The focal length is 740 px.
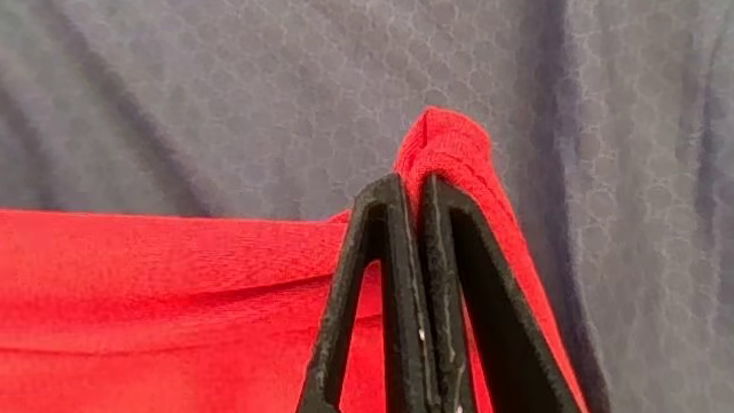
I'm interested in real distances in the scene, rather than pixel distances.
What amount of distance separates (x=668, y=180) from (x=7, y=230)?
17.1 centimetres

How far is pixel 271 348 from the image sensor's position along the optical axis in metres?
0.175

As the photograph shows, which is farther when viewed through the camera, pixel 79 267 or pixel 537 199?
pixel 537 199

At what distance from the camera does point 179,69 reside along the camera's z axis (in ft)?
0.716

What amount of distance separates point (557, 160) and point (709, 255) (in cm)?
4.8

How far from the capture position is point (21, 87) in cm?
21.9

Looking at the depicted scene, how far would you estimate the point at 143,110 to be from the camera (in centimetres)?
21.6

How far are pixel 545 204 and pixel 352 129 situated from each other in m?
0.058

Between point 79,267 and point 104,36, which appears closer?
point 79,267

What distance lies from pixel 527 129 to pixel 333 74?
0.058 metres

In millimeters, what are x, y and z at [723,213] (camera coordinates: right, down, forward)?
(96, 2, 202)

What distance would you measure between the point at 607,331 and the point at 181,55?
0.472 feet

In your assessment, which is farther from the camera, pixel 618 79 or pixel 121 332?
pixel 618 79

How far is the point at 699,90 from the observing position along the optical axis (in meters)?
0.208

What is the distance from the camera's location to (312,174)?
0.698ft

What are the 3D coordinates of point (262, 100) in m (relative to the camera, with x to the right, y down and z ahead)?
(-0.031, -0.031, 0.217)

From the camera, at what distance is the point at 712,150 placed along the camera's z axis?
0.671ft

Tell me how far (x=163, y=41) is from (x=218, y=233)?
3.20 inches

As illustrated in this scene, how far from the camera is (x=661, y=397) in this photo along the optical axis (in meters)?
0.197

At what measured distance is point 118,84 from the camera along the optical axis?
218mm

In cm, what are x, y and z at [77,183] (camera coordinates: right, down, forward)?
(-8.5, -0.7, 21.4)
